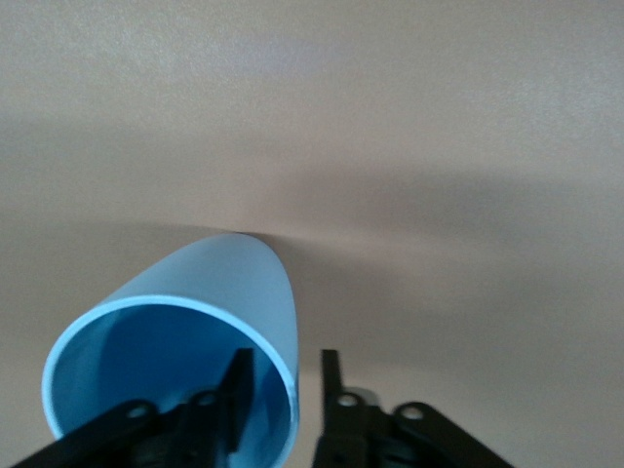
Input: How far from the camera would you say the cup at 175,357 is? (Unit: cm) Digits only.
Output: 17.0
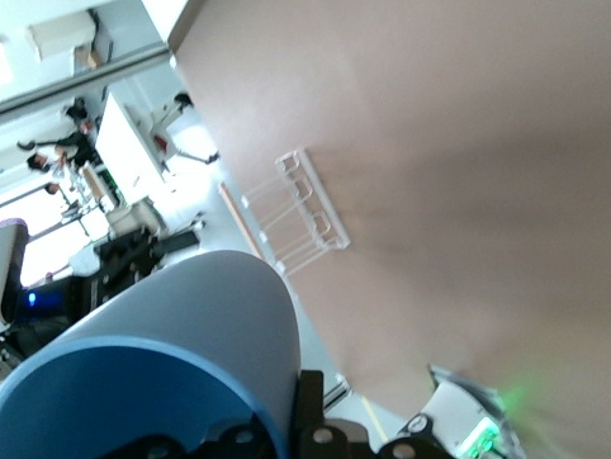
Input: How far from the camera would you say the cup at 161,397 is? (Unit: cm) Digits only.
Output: 17.9
